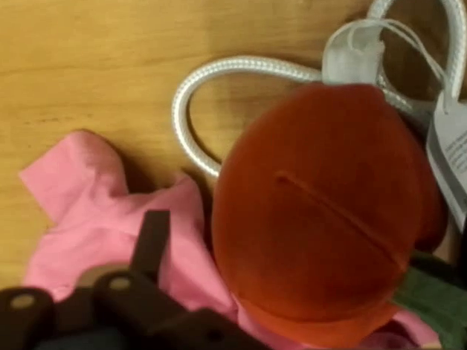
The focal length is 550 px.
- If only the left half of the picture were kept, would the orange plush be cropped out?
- Yes
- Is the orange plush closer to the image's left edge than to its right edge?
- No
